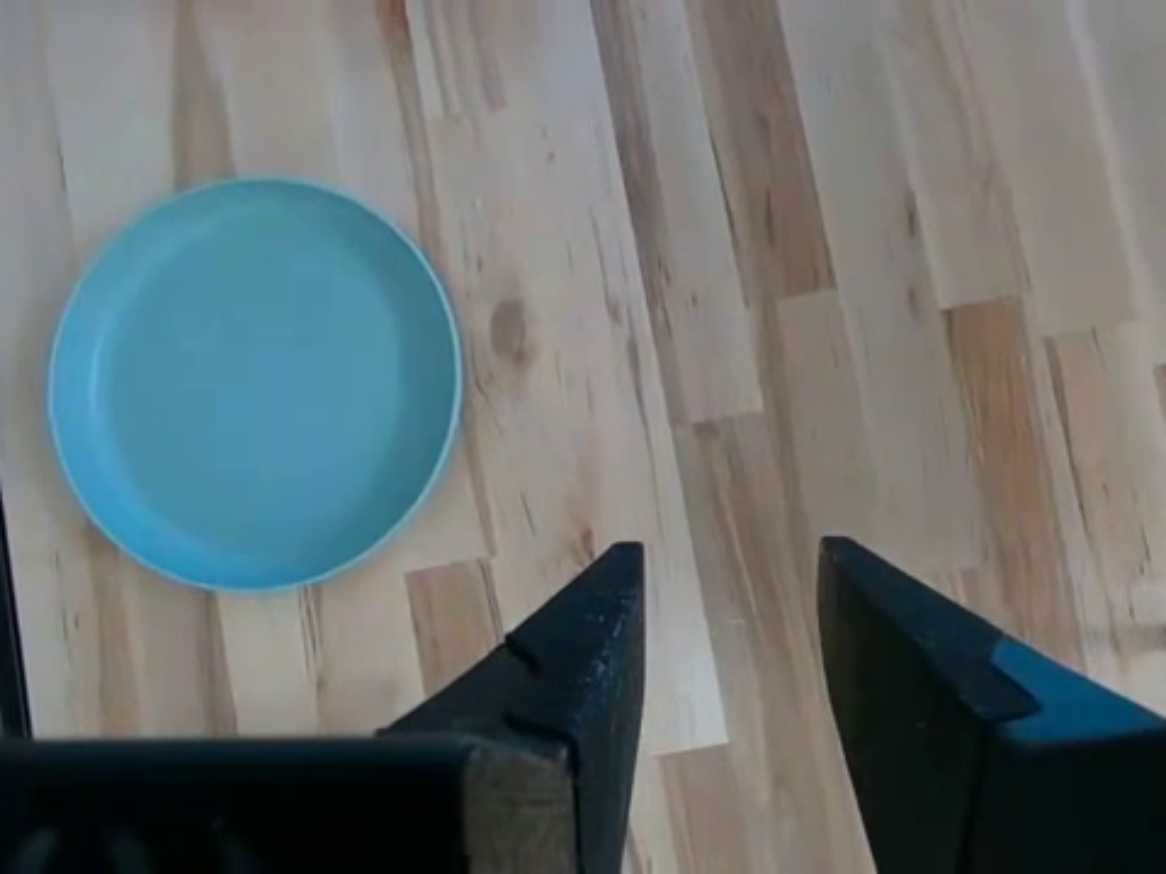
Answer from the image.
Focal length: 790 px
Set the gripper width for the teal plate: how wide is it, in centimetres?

Roughly 19.1cm

